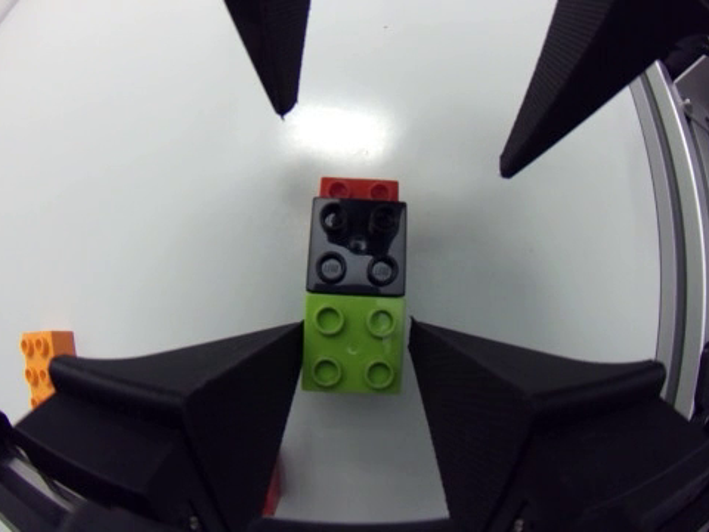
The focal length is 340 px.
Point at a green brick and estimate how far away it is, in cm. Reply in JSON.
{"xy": [355, 343], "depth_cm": 9.1}
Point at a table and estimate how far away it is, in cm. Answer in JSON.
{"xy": [120, 176], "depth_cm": 15.1}
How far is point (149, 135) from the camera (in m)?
0.16
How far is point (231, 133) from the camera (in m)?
0.16
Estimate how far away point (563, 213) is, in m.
0.15
